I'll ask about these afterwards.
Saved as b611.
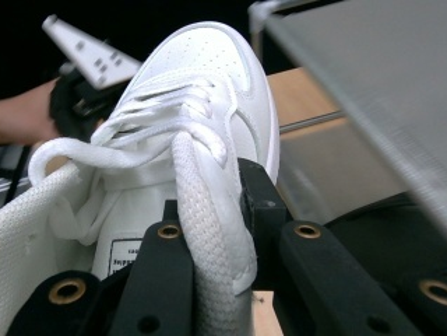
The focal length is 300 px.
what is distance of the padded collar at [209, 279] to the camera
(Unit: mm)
65 millimeters.

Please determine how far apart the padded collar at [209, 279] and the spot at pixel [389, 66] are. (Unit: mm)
251 millimeters.

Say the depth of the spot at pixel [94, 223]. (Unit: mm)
103 millimeters.

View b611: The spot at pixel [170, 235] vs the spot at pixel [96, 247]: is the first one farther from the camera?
No.

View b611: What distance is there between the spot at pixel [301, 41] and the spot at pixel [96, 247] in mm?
253 millimeters.

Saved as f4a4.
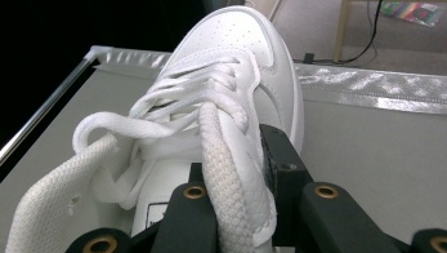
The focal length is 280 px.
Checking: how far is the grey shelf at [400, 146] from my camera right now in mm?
211 millimeters.

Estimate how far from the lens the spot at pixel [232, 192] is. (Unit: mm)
69 millimeters.

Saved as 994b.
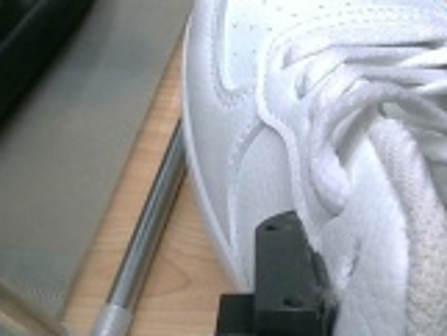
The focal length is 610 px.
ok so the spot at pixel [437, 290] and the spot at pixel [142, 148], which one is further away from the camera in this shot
The spot at pixel [142, 148].

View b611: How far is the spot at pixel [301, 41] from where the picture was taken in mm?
280 millimeters.

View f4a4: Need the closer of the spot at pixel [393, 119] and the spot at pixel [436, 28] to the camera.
The spot at pixel [393, 119].

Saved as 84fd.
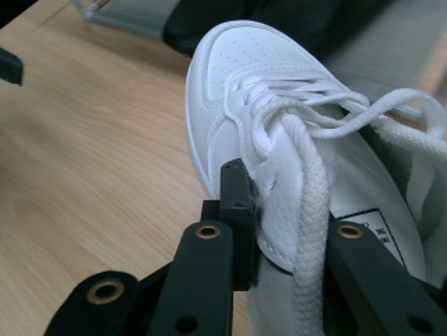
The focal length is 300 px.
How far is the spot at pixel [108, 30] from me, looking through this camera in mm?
423 millimeters.

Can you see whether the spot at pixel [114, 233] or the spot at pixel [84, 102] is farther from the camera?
The spot at pixel [84, 102].

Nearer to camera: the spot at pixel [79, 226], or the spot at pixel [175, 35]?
The spot at pixel [79, 226].

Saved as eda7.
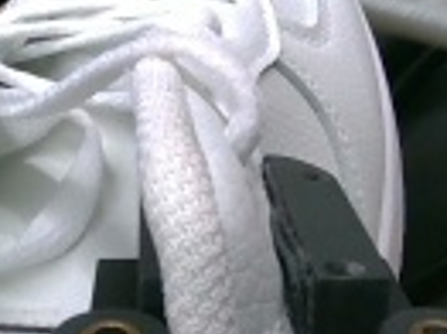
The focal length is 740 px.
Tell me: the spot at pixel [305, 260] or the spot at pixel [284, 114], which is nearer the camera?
The spot at pixel [305, 260].

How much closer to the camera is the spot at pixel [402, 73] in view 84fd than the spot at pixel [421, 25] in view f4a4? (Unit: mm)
1257 millimeters.

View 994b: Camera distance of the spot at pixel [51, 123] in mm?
284 millimeters.

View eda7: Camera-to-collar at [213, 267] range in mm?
82 millimeters.

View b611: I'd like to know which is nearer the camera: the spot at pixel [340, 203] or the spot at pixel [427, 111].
The spot at pixel [427, 111].

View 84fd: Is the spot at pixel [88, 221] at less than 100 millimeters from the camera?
No.

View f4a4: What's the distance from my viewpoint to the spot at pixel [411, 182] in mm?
192 millimeters.

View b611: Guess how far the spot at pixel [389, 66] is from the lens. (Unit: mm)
251 millimeters.

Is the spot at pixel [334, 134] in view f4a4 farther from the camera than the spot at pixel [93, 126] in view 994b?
No.

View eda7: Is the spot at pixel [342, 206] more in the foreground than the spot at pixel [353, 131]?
Yes.

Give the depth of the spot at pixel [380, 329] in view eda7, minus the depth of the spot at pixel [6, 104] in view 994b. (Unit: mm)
-208 millimeters.

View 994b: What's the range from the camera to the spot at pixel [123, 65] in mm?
294 millimeters.

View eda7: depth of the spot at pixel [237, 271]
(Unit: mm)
85 millimeters.

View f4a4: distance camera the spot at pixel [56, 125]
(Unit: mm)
305 millimeters.

